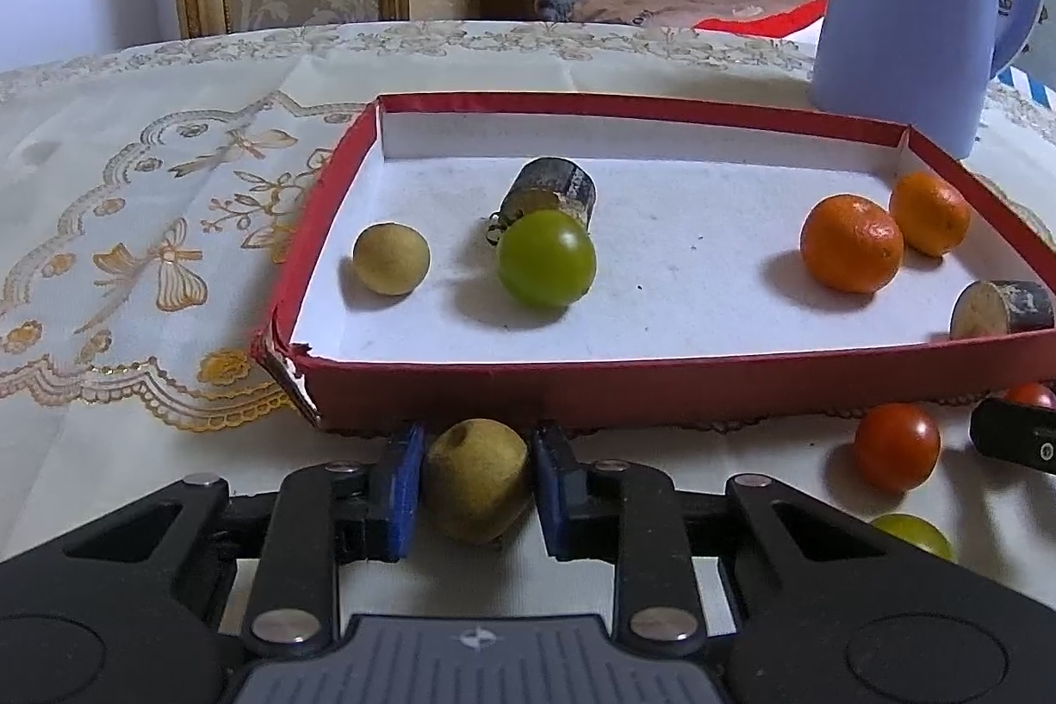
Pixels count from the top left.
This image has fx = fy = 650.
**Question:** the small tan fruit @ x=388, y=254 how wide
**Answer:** 2.7 centimetres.

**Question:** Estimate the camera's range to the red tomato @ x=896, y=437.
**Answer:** 15.2 centimetres.

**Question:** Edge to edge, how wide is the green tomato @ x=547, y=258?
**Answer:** 3.4 centimetres.

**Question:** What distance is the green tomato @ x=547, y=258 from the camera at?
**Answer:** 21.5 centimetres.

